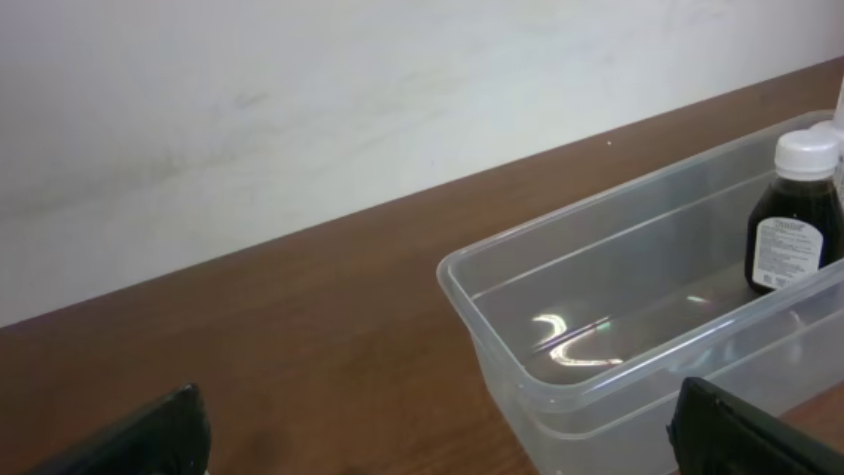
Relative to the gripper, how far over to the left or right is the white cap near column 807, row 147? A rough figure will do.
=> right 21 cm
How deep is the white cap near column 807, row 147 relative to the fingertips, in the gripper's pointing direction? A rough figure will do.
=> 20 cm
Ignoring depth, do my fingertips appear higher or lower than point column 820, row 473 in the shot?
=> higher
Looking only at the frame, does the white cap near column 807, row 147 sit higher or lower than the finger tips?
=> higher
